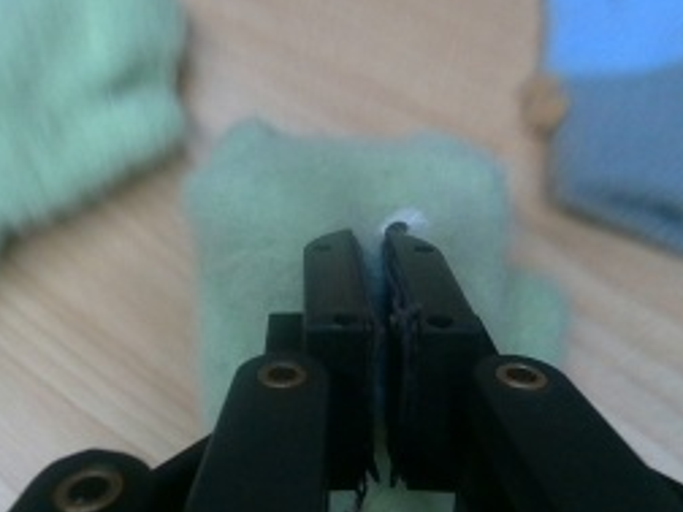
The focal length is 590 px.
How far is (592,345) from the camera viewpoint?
14.4 cm

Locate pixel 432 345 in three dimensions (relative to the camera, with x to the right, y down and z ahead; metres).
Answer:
(0.011, 0.011, 0.072)

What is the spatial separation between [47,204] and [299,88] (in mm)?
77

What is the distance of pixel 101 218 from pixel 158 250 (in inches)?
0.73

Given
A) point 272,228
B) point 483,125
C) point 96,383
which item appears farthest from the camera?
point 483,125

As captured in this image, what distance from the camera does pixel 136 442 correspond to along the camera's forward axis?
5.06 inches

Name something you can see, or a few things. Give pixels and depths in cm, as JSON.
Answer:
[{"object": "green mitten", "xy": [345, 218], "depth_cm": 10.0}]

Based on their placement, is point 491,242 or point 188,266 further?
point 188,266

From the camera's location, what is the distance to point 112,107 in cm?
14.5

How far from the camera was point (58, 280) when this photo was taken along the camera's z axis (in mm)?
143

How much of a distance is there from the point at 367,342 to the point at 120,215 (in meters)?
0.102

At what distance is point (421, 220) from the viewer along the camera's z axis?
101mm

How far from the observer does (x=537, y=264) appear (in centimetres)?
15.3

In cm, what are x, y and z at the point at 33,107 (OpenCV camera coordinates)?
(-7.5, -3.7, 14.0)

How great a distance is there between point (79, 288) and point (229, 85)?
0.072 meters

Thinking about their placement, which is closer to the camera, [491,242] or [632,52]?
[491,242]

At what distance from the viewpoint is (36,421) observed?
0.129 metres

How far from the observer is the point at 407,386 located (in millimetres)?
74
